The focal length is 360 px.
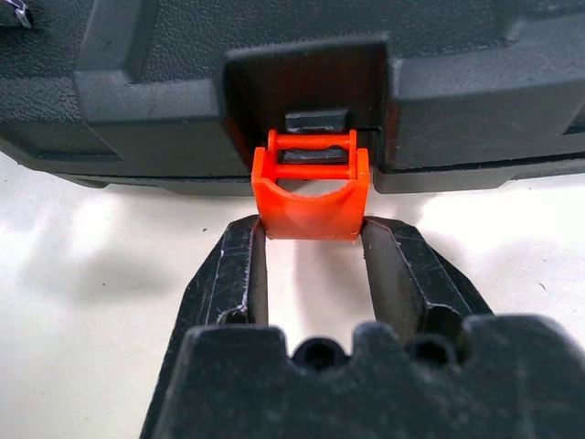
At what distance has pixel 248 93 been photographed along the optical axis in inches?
3.21

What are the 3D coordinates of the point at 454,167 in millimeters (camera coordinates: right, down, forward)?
(42, -13, 90)

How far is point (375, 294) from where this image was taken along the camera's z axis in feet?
0.337

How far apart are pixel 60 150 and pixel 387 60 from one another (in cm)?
9.0

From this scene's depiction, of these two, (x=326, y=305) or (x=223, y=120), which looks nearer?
(x=223, y=120)

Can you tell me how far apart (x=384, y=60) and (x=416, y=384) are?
0.057 meters

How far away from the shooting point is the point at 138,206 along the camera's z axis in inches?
5.31

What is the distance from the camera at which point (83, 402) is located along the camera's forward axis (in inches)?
4.53

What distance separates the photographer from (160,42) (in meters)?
0.079

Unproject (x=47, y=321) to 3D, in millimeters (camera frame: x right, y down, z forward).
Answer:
(-86, 37, 127)

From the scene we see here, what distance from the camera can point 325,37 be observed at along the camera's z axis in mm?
70

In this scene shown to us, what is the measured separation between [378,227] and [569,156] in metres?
0.048

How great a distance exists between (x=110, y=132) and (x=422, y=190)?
8.6cm

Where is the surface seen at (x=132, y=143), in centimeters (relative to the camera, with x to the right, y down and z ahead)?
(-3.7, -1.8, 8.6)

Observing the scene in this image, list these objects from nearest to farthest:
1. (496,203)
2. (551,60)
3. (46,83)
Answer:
(551,60) → (46,83) → (496,203)

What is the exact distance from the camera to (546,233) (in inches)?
4.27

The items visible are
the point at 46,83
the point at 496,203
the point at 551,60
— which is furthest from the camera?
the point at 496,203

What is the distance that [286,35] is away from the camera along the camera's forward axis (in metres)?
0.072

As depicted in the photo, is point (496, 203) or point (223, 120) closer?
point (223, 120)

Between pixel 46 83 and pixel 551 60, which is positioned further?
pixel 46 83

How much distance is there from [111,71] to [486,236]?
0.368 feet

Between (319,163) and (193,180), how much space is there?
3.7 cm

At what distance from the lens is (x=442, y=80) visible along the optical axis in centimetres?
6.5
